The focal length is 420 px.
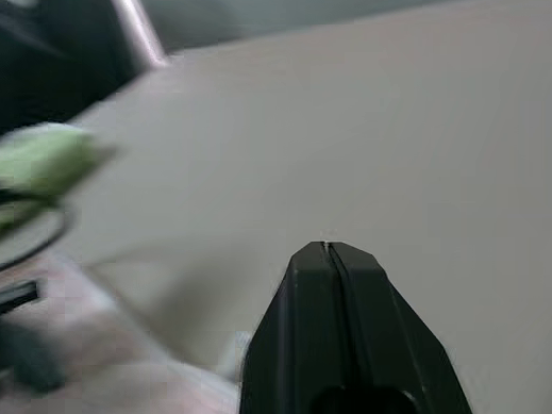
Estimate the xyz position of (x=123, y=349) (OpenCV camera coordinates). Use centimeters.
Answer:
(-8.1, 7.7, 22.3)

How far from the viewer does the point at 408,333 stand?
0.215 ft

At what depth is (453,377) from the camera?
61 mm

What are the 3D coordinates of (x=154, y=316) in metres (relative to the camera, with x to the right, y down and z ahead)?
(-0.069, 0.063, 0.239)

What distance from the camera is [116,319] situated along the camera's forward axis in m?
0.246

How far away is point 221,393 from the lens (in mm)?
180

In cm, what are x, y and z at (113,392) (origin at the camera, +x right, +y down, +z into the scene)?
(-7.8, 8.9, 19.9)

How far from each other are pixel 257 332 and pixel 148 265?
22.7 centimetres

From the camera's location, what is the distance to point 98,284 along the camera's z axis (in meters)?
0.281

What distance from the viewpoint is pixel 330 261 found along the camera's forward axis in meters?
0.082

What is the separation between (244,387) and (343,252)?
3.5cm

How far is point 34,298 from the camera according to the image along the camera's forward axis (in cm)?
20.2

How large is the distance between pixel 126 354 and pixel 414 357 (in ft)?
0.633

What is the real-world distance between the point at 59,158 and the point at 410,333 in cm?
46.4

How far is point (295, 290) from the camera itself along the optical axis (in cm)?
7.1

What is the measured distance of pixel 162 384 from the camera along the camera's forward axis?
194 millimetres
